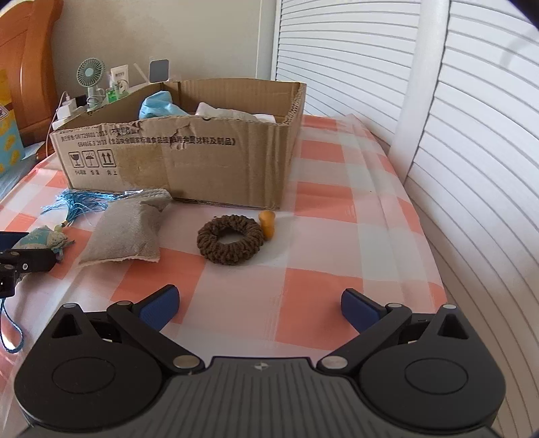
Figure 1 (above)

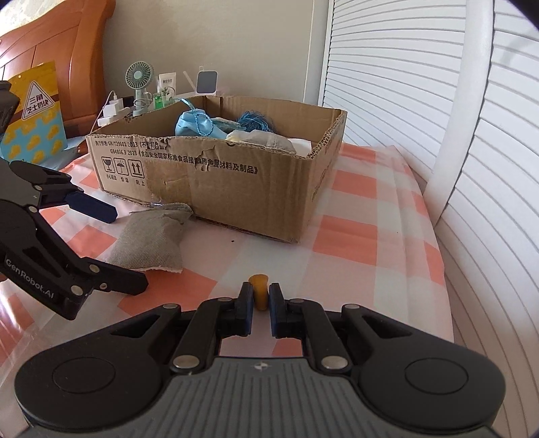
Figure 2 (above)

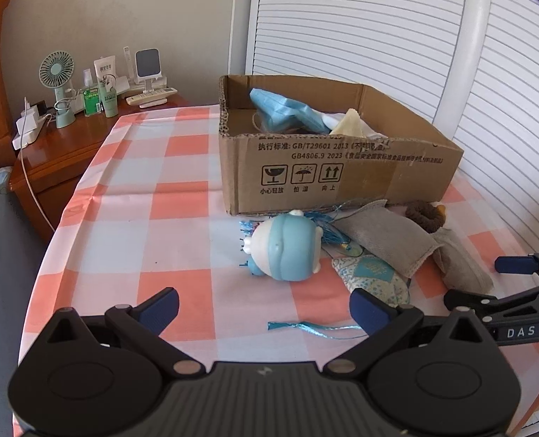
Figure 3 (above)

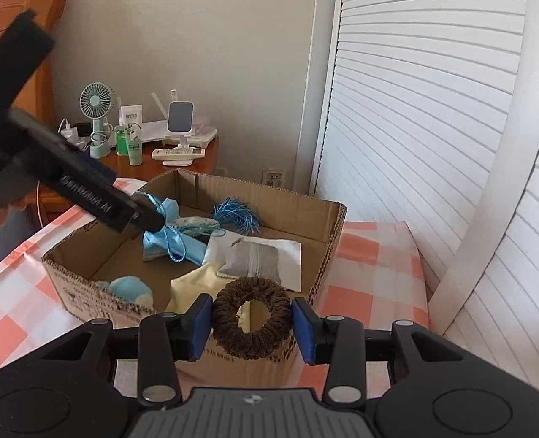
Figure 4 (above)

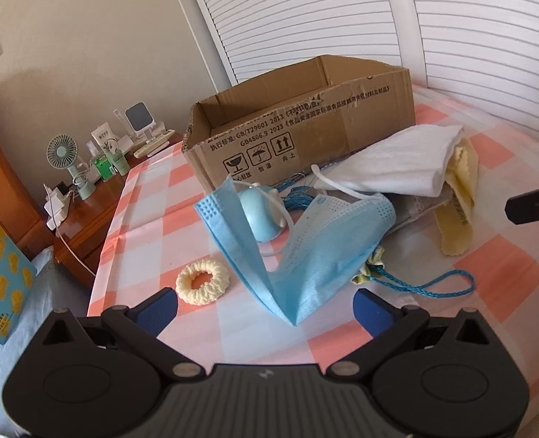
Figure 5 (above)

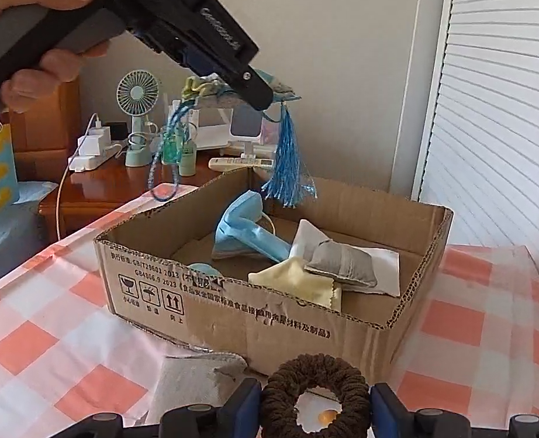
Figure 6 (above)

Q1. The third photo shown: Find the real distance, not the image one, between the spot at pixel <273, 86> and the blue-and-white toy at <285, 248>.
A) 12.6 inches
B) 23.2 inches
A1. A)

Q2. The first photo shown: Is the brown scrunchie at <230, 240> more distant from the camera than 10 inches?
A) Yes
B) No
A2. B)

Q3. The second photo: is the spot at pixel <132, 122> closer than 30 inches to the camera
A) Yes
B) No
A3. A)

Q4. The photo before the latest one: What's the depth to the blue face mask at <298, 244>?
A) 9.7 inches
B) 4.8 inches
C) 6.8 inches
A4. C)

